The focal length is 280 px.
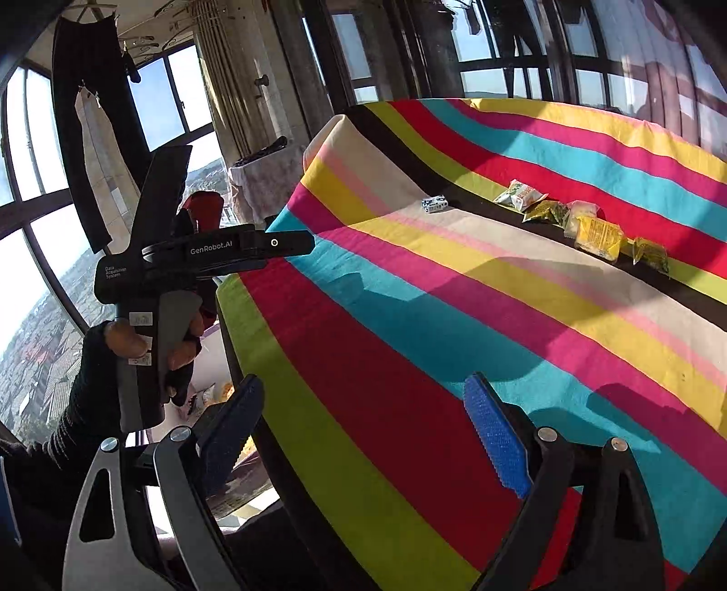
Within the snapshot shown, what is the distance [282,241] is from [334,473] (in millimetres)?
157

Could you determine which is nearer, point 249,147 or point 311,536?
point 311,536

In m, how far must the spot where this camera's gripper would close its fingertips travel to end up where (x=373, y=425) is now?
0.058

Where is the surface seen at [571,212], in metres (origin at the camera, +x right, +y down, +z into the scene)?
(0.279, -0.122, 0.289)

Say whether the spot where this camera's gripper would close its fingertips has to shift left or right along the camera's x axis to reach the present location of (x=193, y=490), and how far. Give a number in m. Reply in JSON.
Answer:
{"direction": "left", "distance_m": 0.044}

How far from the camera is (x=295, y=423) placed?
0.181m

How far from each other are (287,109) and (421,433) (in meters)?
2.073

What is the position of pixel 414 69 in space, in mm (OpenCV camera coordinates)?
(181, -847, 745)

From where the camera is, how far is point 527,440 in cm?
6.7

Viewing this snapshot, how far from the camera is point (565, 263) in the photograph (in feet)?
0.792

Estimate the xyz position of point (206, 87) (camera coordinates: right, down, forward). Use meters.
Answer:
(-1.343, -1.836, 1.560)

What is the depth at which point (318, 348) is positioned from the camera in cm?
23.4

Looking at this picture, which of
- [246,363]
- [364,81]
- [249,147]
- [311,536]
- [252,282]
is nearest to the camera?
[311,536]

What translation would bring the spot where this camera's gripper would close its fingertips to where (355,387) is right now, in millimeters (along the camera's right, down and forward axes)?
(-8, 24, 66)

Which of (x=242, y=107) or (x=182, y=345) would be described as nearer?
(x=182, y=345)

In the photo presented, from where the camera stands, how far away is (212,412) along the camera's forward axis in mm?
82

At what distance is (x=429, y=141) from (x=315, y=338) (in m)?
0.395

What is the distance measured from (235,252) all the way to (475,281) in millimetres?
209

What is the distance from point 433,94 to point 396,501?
1.135 m

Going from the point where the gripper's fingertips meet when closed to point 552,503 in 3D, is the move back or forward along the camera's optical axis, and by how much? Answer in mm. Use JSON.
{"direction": "back", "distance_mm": 88}

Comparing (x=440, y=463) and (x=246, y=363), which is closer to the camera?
(x=440, y=463)

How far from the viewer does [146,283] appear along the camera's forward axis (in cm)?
14.3

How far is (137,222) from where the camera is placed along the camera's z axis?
5.23 inches

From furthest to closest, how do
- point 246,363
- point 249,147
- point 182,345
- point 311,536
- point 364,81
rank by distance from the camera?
1. point 249,147
2. point 364,81
3. point 246,363
4. point 182,345
5. point 311,536

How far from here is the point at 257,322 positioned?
0.284 metres

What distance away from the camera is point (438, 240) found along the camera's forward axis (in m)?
0.327

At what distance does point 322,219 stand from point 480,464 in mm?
391
